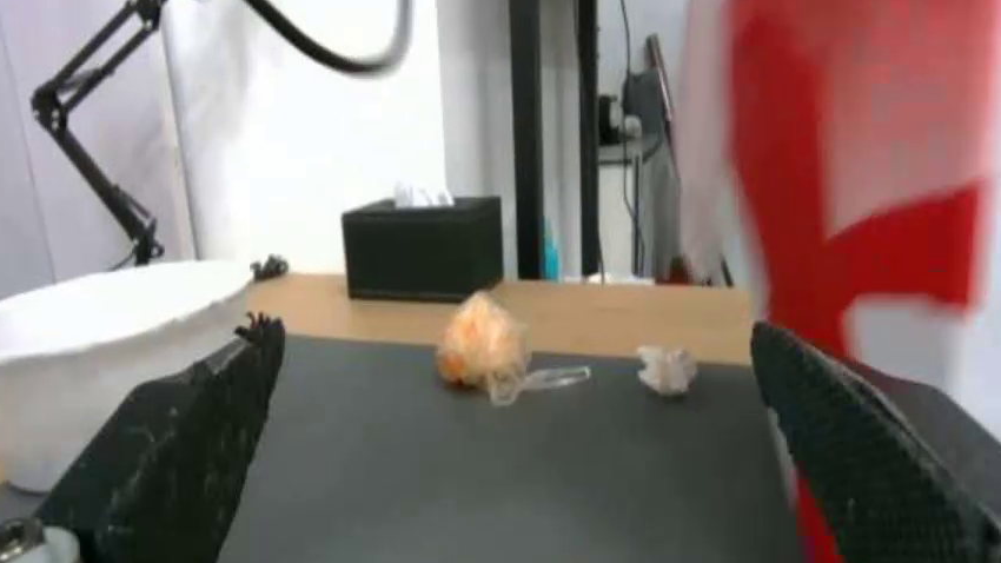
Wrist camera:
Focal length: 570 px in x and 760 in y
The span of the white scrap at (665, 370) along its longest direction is 5 cm.
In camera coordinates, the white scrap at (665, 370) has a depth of 48 cm.
